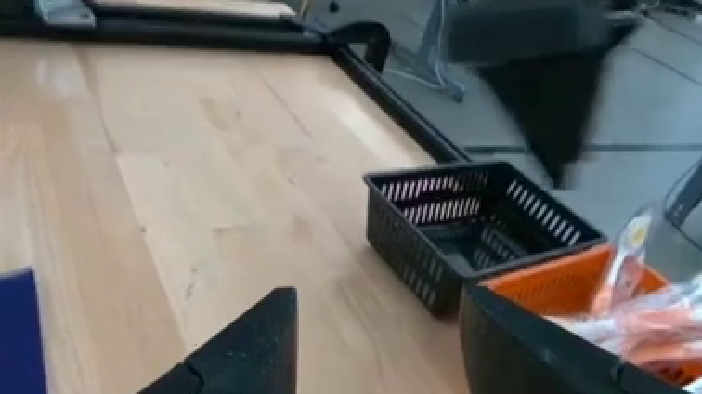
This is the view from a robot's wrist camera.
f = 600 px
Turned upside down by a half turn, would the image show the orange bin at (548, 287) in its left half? yes
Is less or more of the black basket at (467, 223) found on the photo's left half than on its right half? less
